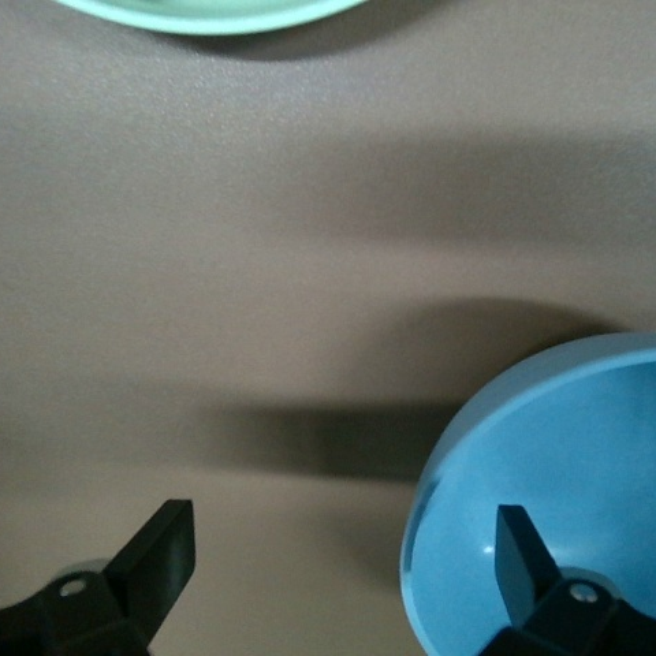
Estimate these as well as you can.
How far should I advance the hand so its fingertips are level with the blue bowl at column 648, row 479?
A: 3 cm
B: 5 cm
A
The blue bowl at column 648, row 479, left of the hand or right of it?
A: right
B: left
A
